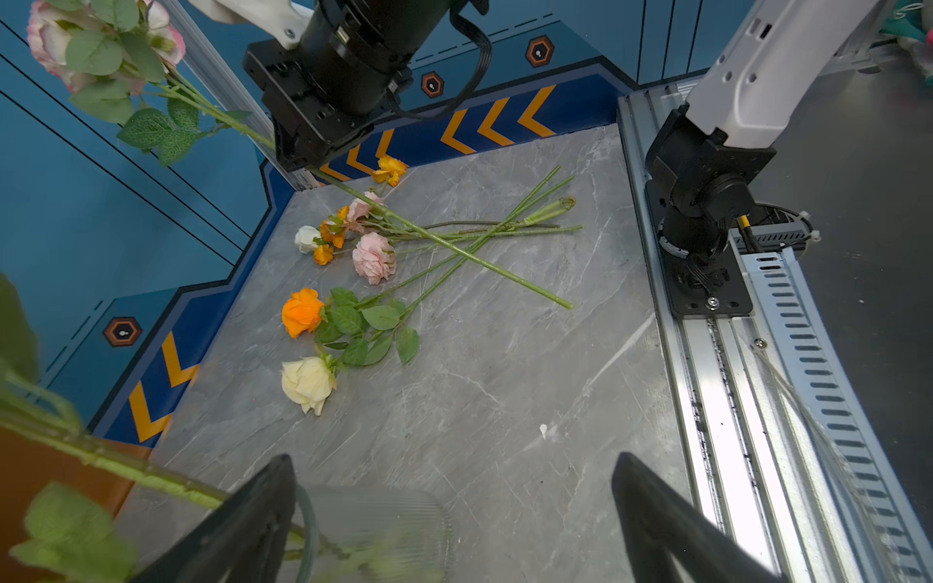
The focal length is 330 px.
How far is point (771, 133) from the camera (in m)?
0.266
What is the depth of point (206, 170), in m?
0.643
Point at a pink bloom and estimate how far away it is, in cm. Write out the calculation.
Pixel: (374, 253)
Endpoints: (360, 238), (387, 277)
Apparent span = sqrt((387 - 360)**2 + (277 - 238)**2) = 47 px
Physical span ~ 7.3 cm
Distance = focal length * physical span / apparent span = 330 * 7.3 / 47 = 51.3 cm
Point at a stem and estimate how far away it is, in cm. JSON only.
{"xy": [552, 296], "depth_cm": 41.1}
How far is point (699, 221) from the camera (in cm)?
34.2
